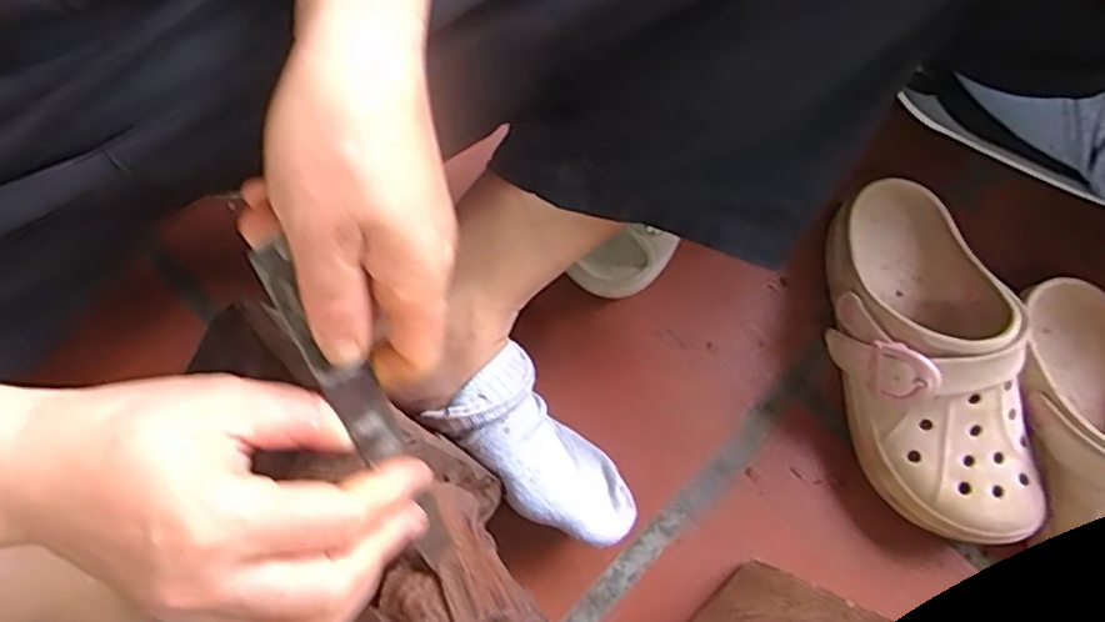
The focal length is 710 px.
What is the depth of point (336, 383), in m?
0.268
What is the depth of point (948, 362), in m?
0.428
